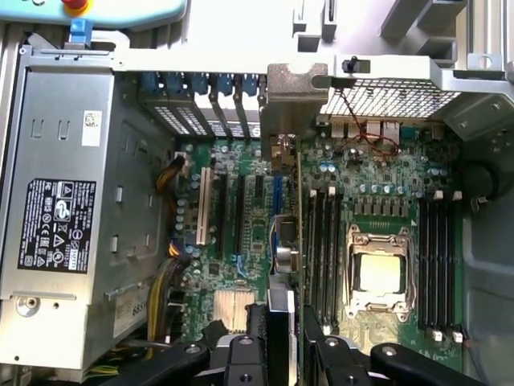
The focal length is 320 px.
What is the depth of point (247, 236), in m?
0.36
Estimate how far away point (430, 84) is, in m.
0.22
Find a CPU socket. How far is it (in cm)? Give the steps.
Position in the image: (379, 273)
Edge pixels: (378, 311), (383, 235)
Span in pixels = sqrt((383 - 378)^2 + (311 - 235)^2) = 76 px
Physical span ≈ 8.3 cm
Distance = focal length * physical span / span in pixels = 320 * 8.3 / 76 = 34.9 cm
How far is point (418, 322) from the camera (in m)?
0.34
